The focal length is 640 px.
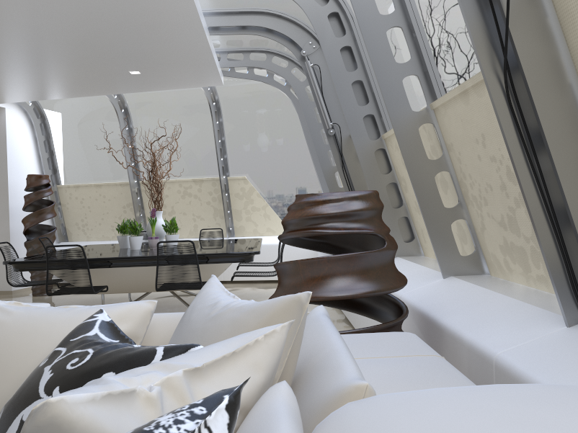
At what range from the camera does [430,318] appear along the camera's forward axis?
3043 mm

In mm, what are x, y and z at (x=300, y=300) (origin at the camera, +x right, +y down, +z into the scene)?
(24, 183, 1405)

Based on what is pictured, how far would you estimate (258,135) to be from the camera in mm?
10157

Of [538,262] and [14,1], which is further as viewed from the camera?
[14,1]

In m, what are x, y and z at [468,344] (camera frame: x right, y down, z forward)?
(0.69, 0.49, 2.47)

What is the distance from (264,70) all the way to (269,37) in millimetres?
2614

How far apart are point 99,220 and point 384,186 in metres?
7.11

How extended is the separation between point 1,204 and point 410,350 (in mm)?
9239

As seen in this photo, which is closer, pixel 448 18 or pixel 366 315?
pixel 448 18

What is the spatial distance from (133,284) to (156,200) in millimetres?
1335

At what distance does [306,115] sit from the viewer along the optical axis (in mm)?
8299

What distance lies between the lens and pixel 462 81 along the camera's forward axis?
10.7 feet

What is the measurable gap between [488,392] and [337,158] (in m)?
5.82

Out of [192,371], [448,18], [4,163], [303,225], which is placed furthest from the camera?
[4,163]

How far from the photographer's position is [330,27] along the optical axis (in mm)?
5225

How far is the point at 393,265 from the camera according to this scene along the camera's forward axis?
299 centimetres

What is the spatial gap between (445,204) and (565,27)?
2.13m

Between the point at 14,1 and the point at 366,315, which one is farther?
the point at 14,1

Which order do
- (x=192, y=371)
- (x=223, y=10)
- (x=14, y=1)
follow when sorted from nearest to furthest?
(x=192, y=371) → (x=14, y=1) → (x=223, y=10)

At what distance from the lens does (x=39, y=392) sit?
4.32ft

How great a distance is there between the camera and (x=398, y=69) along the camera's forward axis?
12.2 ft

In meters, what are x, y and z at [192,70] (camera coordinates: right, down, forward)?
(-1.19, -1.79, 7.82)

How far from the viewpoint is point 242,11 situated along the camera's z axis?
6618mm
